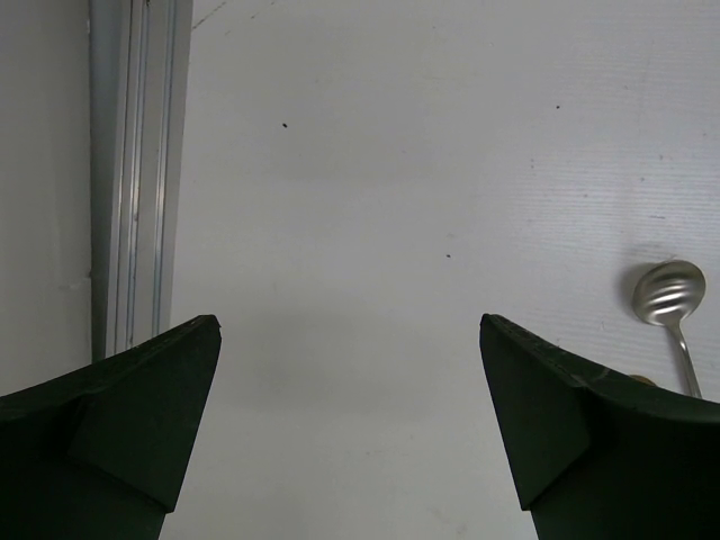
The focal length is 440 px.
Looking through the camera, the spot at pixel (x=492, y=296) is about 34 centimeters away.
The estimated distance from the spot at pixel (x=179, y=504) to the spot at pixel (x=431, y=143) is 40 centimeters.
The spot at pixel (x=179, y=504) and the spot at pixel (x=550, y=252) differ in depth, and the closer of them is the spot at pixel (x=550, y=252).
The depth of the spot at pixel (x=431, y=143) is 35 centimeters.
